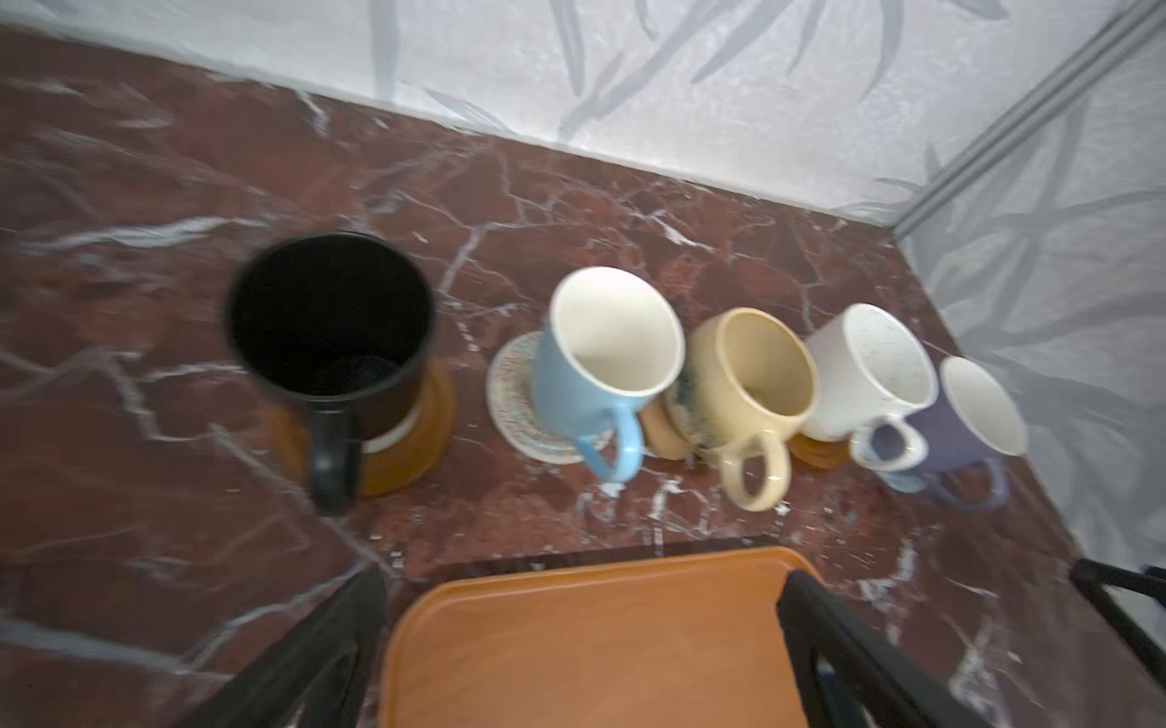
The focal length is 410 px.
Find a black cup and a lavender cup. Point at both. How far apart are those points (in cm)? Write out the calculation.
Black cup: pixel (330, 304), depth ≈ 23.7 cm
Lavender cup: pixel (978, 435), depth ≈ 33.5 cm
Difference in the image plane ≈ 47.9 cm
Depth difference = 33.5 - 23.7 = 9.8 cm
Total distance = sqrt(difference in the image plane^2 + depth difference^2) = sqrt(47.9^2 + 9.8^2) = 48.9 cm
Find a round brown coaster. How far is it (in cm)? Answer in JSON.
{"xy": [395, 466], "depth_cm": 26.1}
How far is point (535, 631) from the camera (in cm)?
25.0
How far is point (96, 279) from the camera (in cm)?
26.3
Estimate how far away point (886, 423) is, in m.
0.322
